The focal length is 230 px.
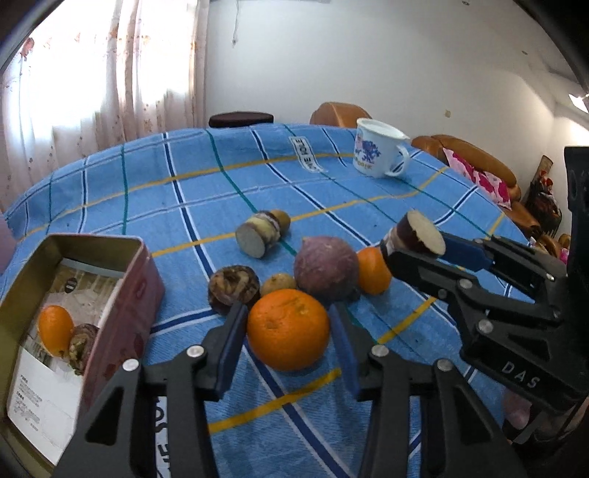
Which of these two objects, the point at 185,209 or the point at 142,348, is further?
the point at 185,209

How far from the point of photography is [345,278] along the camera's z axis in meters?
0.14

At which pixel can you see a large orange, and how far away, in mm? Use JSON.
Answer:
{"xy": [288, 328], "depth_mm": 103}

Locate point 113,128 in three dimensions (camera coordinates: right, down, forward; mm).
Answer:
(-983, -697, 834)

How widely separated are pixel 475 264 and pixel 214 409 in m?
0.18

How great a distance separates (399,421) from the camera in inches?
1.69

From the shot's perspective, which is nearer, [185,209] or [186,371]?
[186,371]

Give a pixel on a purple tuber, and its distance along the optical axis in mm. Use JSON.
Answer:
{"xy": [327, 268], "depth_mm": 142}

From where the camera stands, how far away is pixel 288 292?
12.2 centimetres

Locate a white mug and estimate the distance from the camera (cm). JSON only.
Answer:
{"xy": [379, 150], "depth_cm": 35.1}

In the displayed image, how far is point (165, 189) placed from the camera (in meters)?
0.28

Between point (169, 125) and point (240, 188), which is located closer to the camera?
point (240, 188)

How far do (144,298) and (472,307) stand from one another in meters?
0.19

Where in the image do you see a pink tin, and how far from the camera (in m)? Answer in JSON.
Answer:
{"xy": [122, 294], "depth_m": 0.104}

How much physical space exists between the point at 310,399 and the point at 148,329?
0.390ft

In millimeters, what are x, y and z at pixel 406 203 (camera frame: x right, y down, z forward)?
(193, -79, 324)

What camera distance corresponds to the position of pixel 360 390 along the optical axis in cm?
6.3

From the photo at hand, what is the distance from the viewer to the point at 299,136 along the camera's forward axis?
38.6 cm

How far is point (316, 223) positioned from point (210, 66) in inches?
100.96

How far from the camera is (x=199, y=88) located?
5.489 ft

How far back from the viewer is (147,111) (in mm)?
1131

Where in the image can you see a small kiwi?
[278, 284]

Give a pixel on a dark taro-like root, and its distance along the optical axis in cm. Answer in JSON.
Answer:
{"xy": [232, 285], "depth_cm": 14.8}
